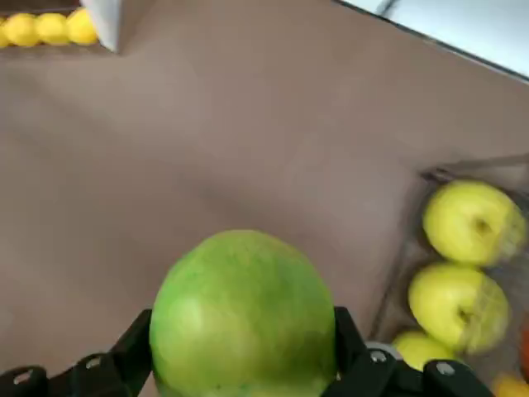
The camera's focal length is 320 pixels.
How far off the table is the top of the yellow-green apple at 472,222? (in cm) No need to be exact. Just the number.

10

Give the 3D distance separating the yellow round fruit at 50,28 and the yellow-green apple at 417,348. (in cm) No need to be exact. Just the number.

88

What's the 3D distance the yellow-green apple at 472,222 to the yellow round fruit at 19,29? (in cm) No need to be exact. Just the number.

90

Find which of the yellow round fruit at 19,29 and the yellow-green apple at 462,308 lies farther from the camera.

yellow round fruit

